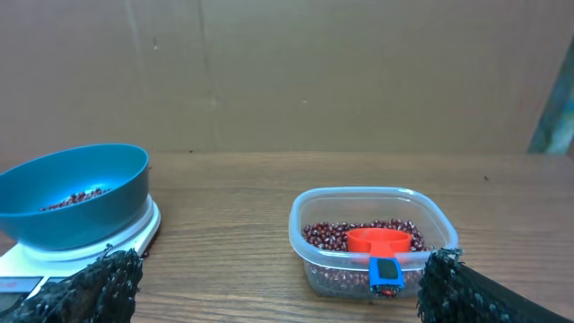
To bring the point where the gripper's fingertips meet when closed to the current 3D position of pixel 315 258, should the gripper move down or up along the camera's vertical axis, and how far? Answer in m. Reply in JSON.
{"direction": "down", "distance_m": 0.053}

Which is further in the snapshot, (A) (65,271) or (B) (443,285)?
(A) (65,271)

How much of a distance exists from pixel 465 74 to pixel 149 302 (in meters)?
0.627

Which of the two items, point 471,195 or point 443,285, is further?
point 471,195

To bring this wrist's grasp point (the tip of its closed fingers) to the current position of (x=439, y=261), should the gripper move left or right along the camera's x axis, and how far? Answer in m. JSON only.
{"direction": "right", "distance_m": 0.047}

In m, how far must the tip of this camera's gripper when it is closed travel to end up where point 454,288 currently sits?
0.049

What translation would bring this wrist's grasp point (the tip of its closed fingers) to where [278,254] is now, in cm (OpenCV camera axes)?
(-0.7, 8.1, 26.2)

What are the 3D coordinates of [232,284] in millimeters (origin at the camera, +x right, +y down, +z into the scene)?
(-57, 136, 316)

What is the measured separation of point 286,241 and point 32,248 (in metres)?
0.282

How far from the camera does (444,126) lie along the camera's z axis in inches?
23.50

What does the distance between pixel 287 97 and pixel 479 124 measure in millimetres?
396

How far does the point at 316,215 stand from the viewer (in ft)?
1.160

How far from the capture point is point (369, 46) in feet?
1.770

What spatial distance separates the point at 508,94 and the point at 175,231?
0.649m

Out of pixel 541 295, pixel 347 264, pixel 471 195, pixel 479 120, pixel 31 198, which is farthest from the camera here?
pixel 479 120

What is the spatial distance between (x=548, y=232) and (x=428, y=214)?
8.02 inches

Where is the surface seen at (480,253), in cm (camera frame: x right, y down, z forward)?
(23.7, 11.3, 35.0)

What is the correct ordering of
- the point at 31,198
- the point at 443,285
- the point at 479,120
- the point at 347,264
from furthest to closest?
1. the point at 479,120
2. the point at 31,198
3. the point at 347,264
4. the point at 443,285

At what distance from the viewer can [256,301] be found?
0.298 meters

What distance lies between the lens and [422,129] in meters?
0.602

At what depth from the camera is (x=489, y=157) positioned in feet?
1.934

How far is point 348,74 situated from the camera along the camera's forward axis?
0.564m

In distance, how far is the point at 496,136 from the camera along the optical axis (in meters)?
0.599

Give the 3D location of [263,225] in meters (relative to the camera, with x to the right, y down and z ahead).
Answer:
(-0.030, 0.092, 0.409)

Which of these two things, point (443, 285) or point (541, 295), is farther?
point (541, 295)

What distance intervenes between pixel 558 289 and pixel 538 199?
19.8cm

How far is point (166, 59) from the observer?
571 millimetres
